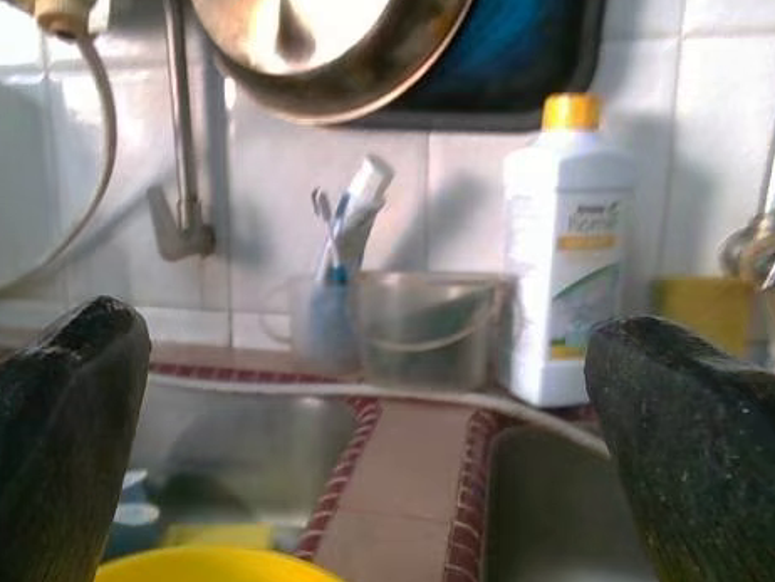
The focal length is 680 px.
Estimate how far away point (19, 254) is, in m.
0.72
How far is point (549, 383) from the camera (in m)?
0.49
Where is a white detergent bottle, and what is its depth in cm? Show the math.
Pixel: (569, 181)
Endpoints: (562, 405), (570, 95)
Apparent span = √((570 − 562)² + (405 − 95)²) = 310 px
Physical span ≈ 22.2 cm
Distance from the camera = focal length × physical span / apparent span = 680 × 22.2 / 310 = 48.7 cm
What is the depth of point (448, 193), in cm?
58.2
